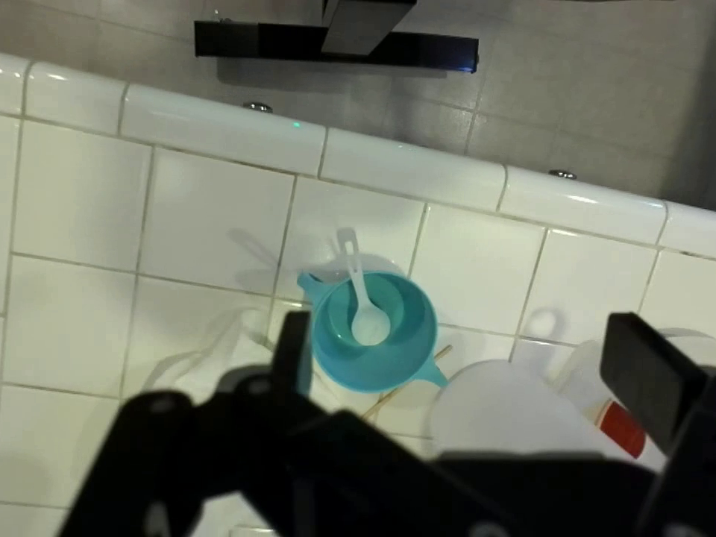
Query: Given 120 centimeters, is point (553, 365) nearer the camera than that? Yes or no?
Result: yes
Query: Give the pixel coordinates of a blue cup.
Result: (376, 365)
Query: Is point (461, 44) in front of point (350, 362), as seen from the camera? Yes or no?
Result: no
